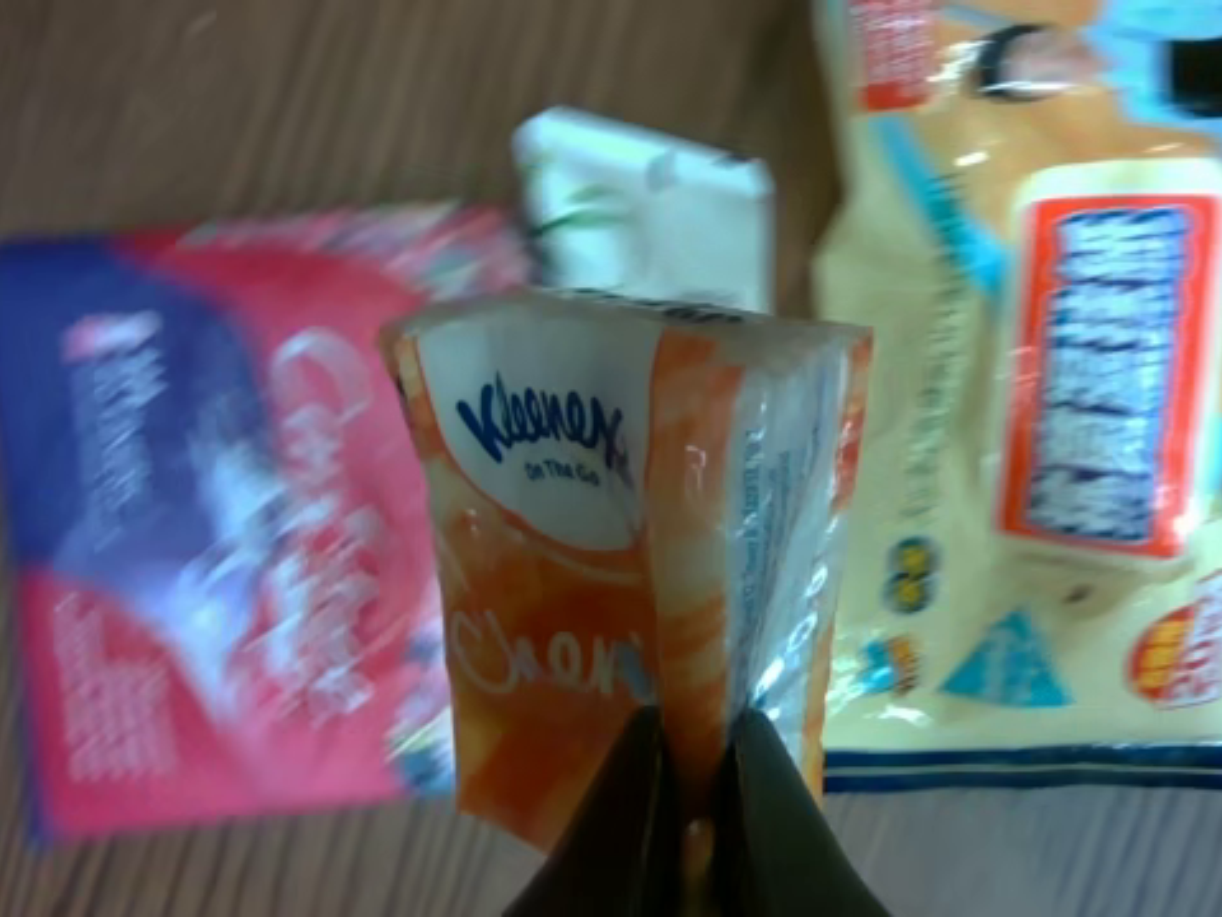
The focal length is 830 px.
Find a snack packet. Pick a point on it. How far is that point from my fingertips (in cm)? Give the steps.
Where the fingertips would meet: at (696, 759), depth ≈ 9.5 cm
Snack packet: at (210, 482), depth ≈ 17.2 cm
Ahead = object depth - fingertip depth = 17.2 - 9.5 = 7.7 cm
Right of the fingertips ≈ -10.2 cm
Down from the fingertips ≈ -2.9 cm
Distance = √(ahead² + right² + down²) = √(7.7² + (-10.2)² + (-2.9)²) = 13.1 cm
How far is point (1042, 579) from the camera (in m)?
0.21
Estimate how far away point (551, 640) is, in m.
0.10
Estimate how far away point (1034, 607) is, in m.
0.21
